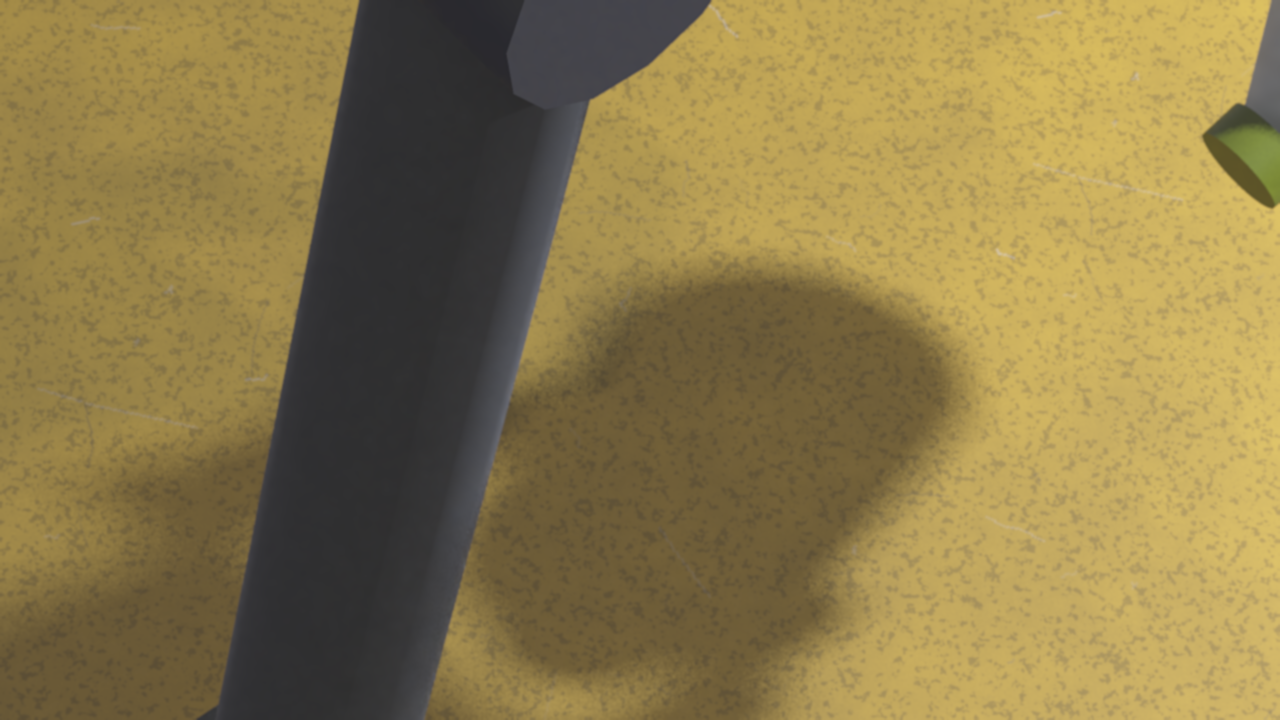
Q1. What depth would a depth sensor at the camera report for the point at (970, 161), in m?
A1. 1.41 meters

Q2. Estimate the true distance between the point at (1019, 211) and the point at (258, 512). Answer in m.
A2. 0.53 meters

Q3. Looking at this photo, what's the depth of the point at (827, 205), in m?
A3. 1.39 meters

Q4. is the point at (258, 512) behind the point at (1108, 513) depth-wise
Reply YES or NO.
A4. NO

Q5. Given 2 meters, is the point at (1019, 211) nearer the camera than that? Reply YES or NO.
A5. YES

